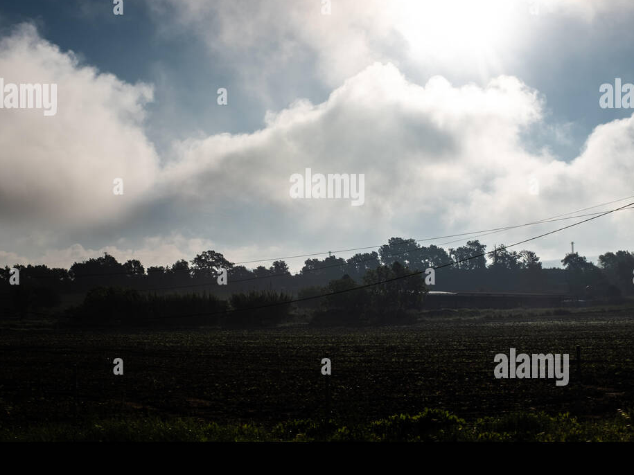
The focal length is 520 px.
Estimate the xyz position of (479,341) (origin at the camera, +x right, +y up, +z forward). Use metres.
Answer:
(17.15, -10.91, 55.15)

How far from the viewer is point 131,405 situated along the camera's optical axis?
22.9 m

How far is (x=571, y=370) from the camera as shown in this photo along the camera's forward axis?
30550mm

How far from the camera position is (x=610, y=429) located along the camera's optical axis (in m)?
13.1

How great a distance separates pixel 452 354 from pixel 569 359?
896 cm

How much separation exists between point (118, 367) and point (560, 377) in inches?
1103

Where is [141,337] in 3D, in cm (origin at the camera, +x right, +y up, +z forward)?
(-2283, -1298, 6882)

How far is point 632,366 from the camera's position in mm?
29647

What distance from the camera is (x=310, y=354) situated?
4477 cm

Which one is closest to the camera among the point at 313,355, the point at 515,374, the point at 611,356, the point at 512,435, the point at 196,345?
the point at 512,435

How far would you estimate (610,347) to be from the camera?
41911 millimetres

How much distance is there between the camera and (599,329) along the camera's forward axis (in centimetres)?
6750

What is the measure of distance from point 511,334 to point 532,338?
289 inches

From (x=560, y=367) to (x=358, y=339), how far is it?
1297 inches

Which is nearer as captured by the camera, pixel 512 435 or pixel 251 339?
pixel 512 435

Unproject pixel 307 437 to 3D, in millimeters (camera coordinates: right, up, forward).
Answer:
(-215, -4854, 12815)

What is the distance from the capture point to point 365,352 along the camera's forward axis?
45.9 meters

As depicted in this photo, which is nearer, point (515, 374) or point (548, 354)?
point (515, 374)

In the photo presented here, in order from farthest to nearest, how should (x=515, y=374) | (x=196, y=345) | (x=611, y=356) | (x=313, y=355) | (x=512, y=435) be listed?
(x=196, y=345), (x=313, y=355), (x=611, y=356), (x=515, y=374), (x=512, y=435)

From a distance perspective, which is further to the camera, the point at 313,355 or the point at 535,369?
the point at 313,355

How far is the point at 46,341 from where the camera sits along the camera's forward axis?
204 ft

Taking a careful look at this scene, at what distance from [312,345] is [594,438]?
4516cm

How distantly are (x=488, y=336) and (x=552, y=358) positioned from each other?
2559 centimetres
